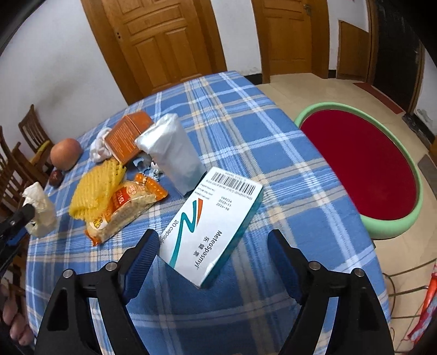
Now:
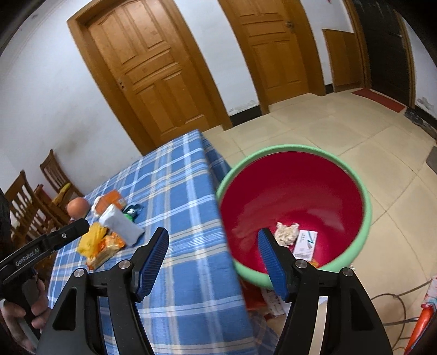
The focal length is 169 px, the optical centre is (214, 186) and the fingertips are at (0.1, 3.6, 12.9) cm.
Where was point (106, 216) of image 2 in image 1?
[161, 133]
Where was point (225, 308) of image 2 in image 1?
[366, 263]
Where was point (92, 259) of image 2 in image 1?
[99, 225]
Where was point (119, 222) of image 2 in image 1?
[178, 145]
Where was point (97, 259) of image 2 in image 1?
[111, 223]
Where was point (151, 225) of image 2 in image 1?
[217, 162]
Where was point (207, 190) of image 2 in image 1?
[292, 125]
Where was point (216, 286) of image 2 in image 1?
[353, 237]
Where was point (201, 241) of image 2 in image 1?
[315, 182]
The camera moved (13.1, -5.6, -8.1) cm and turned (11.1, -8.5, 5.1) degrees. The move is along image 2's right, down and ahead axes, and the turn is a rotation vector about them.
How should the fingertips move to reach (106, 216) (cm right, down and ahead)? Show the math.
In image 1: (161, 133)
Lens distortion: too large to triangulate
Depth: about 20.3 cm
Right of the camera: about -15.4 cm
Down from the camera: about 4.3 cm
Offset = (right, down, depth) - fingertips = (-15.4, 4.3, 20.3) - (0.1, 3.6, 12.9) = (-15.5, 0.7, 7.4) cm
Between the fingers? no
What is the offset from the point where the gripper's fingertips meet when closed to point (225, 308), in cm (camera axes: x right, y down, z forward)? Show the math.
In image 1: (366, 263)
Lens distortion: too large to triangulate
Depth: about 13.3 cm
Right of the camera: about 1.0 cm
Down from the camera: about 11.9 cm
Offset = (right, down, depth) - fingertips = (1.0, 11.9, 13.3) - (0.1, 3.6, 12.9) = (0.9, 8.3, 0.4) cm
Between the fingers? no
